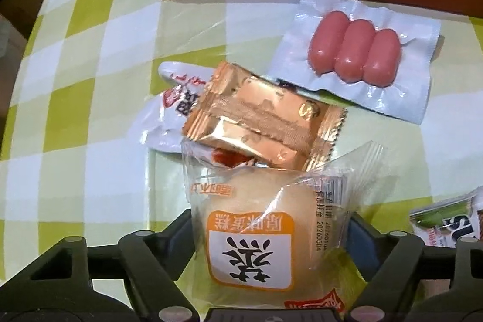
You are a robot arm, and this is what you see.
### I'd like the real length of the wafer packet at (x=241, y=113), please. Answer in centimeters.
~7.7 centimetres

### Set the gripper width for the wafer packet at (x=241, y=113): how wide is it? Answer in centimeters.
~4.1 centimetres

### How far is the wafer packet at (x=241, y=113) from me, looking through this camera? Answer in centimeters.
~17.0 centimetres

